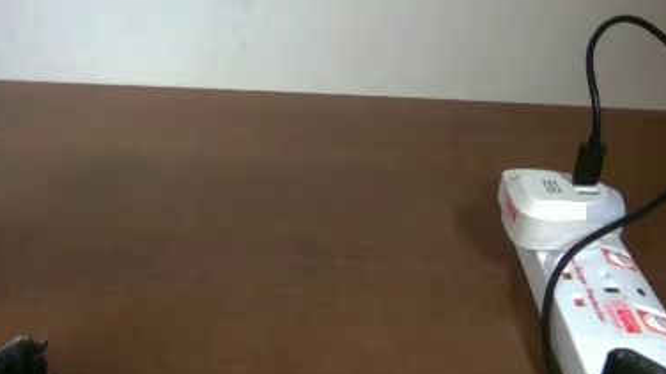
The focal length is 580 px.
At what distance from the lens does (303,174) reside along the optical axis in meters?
0.480

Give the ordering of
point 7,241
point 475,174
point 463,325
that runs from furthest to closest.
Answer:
point 475,174
point 7,241
point 463,325

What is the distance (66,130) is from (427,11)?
1.215ft

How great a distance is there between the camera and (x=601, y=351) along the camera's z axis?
0.297m

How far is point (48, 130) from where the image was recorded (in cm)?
52.4

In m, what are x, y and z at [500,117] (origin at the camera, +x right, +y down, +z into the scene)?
(0.173, -0.072, 0.593)

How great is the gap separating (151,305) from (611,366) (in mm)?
296

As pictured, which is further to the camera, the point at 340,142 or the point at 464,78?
the point at 464,78

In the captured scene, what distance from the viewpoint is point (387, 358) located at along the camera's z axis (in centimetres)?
31.9

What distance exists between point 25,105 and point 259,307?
1.245 ft

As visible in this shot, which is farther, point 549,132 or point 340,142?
point 549,132

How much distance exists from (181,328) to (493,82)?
435mm

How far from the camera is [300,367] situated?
311 mm

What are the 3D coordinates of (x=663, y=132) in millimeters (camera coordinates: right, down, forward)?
(337, -56, 586)

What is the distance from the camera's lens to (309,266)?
0.381 meters

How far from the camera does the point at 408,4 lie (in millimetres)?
576

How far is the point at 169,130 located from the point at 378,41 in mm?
233

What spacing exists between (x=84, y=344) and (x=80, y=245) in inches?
3.61

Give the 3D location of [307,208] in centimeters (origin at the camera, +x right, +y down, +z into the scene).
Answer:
(-2.0, 1.6, 43.9)

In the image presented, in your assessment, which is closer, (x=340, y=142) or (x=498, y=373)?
(x=498, y=373)

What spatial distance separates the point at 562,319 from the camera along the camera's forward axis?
32.2 centimetres

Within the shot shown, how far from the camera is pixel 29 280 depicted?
35.7 centimetres

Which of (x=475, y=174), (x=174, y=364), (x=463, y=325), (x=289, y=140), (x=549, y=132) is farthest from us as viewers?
(x=549, y=132)
